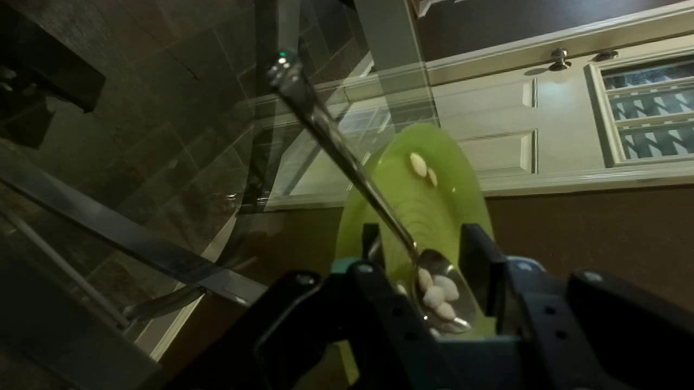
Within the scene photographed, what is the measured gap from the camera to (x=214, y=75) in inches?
43.79

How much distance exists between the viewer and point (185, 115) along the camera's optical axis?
102.4cm

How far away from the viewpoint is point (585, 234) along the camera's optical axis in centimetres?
67.9

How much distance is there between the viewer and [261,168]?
0.401 meters

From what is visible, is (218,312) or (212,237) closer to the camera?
(218,312)

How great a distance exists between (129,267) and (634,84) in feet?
4.700

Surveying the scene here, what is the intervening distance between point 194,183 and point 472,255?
100.7 centimetres

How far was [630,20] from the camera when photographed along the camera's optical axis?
129.3 centimetres

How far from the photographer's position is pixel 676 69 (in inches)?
45.97

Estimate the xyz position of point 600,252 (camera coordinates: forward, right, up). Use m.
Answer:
(0.641, 0.404, -0.089)

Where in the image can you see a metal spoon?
[355,171]

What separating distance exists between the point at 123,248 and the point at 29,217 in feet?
0.925

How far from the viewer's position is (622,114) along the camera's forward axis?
3.567 feet

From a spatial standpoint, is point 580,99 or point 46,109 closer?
point 46,109

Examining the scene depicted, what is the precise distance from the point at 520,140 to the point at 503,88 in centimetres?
35.3

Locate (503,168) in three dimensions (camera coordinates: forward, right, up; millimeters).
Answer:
(1020, 395, 76)

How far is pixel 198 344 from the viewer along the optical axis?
818 mm

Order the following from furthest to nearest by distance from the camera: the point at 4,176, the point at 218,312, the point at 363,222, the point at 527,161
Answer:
the point at 527,161 > the point at 218,312 > the point at 4,176 > the point at 363,222
